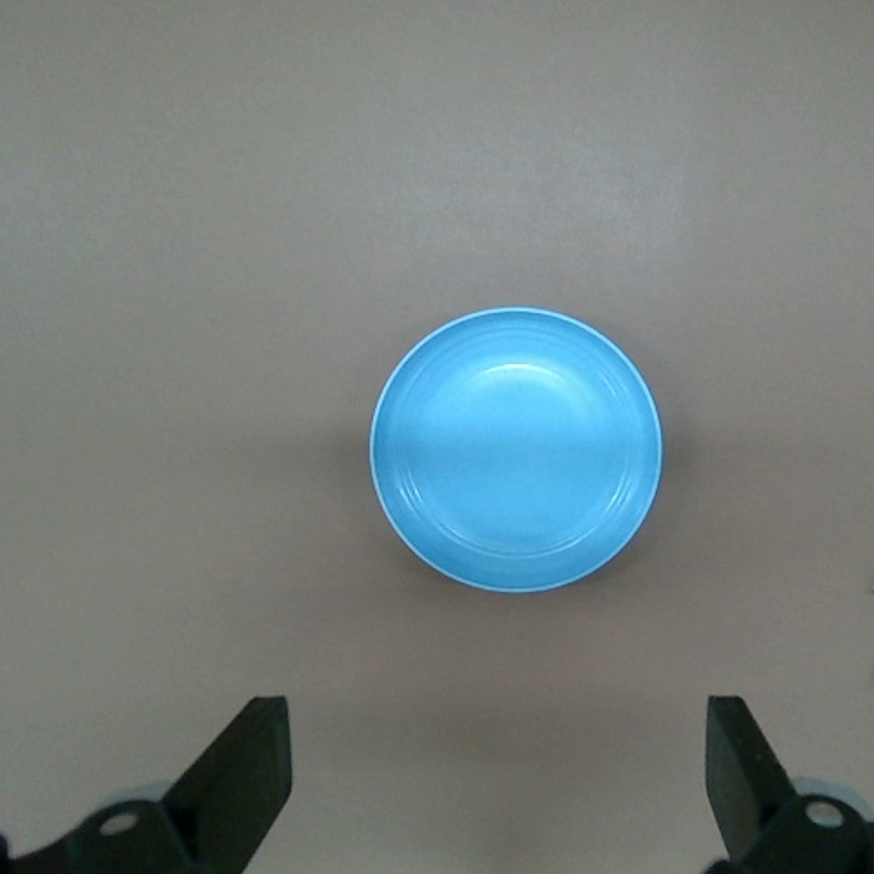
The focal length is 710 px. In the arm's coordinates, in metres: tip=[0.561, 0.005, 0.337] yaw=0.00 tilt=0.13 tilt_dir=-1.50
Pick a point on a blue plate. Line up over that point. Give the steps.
Blue plate: at (516, 436)
Spot straight below the gripper: (524, 428)
Gap right in the image ≈ -0.006 m
Gap up in the image ≈ -0.005 m
Image right, in the arm's axes = (cos(yaw), sin(yaw)) = (cos(0.00), sin(0.00)) = (1.000, 0.000)
Image up, in the arm's axes = (-sin(yaw), cos(yaw)) = (0.000, 1.000)
Move = gap right * image right + gap up * image up = -0.006 * (1.000, 0.000) + (-0.005) * (0.000, 1.000) = (-0.006, -0.005) m
New position = tip + move = (0.561, 0.005) + (-0.006, -0.005) = (0.555, 0.000) m
Distance to move = sqrt((-0.006)^2 + (-0.005)^2) = 0.008 m
Already lined up (within 0.02 m)? 0.008 < 0.02, so yes
